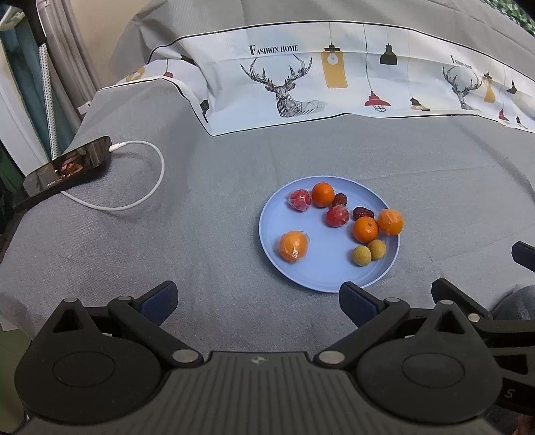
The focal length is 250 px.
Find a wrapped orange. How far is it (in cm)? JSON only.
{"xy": [293, 246], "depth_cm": 30.3}
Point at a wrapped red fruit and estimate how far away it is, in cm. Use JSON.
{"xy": [300, 200], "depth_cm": 35.6}
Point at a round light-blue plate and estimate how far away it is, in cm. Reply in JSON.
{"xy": [321, 278], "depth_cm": 30.1}
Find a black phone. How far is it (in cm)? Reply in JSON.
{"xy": [66, 171], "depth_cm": 22.8}
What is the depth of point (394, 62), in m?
0.51
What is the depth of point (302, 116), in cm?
53.8
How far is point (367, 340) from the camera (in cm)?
6.6
